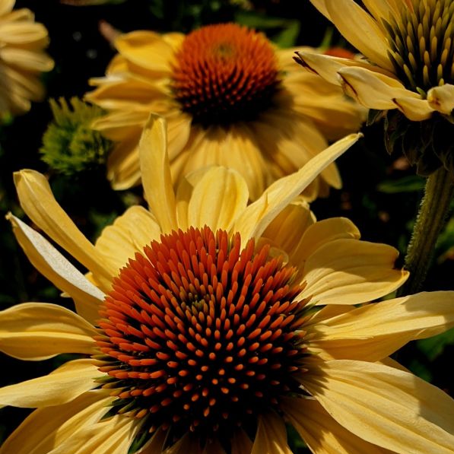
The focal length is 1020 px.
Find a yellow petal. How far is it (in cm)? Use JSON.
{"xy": [397, 412], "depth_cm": 17.4}
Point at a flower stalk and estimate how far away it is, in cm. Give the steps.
Pixel: (428, 228)
Edges: (405, 295), (445, 169)
Apparent size = sqrt((445 - 405)**2 + (295 - 169)**2) = 132 px
True size ~ 2.5 cm
Depth = focal length * true size / apparent size = 1020 * 2.5 / 132 = 19.3 cm
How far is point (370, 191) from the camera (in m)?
0.30
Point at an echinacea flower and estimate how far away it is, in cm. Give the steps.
Pixel: (220, 106)
Edges: (92, 83), (359, 126)
Apparent size = sqrt((359 - 92)**2 + (126 - 83)**2) = 270 px
True size ~ 7.3 cm
Depth = focal length * true size / apparent size = 1020 * 7.3 / 270 = 27.6 cm
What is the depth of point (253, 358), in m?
0.18
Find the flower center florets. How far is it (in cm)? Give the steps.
Pixel: (201, 334)
Edges: (115, 404), (293, 268)
Apparent size = sqrt((293 - 115)**2 + (404 - 268)**2) = 224 px
True size ~ 4.1 cm
Depth = focal length * true size / apparent size = 1020 * 4.1 / 224 = 18.7 cm
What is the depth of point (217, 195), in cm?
21.4
